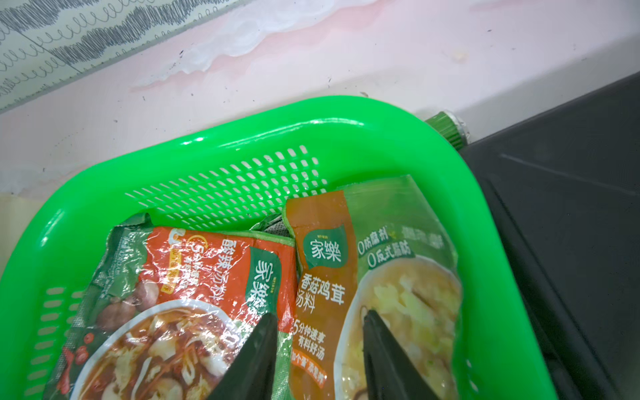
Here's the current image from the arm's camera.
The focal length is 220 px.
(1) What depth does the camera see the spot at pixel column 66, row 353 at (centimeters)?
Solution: 13.9 centimeters.
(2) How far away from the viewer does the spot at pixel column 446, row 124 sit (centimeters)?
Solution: 15.5 centimeters.
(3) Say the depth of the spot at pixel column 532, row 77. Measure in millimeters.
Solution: 189 millimeters.
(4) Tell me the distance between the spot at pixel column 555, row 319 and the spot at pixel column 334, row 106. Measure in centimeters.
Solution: 13.5 centimeters.
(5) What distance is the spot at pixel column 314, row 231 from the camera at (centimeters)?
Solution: 13.6 centimeters.
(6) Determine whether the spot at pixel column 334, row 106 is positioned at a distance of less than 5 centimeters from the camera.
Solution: No.
